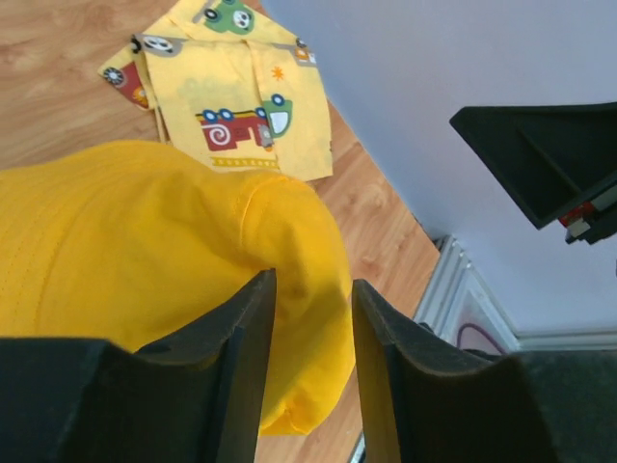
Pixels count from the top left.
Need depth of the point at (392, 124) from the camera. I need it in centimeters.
~65.9 centimeters.
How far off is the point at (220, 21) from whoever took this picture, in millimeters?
~495 millimeters.
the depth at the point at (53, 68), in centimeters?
~36.0 centimeters.
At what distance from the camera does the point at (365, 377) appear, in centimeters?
~10.3 centimeters.
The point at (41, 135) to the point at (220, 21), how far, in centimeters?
~27.7 centimeters.
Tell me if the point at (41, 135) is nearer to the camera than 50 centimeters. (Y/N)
Y.
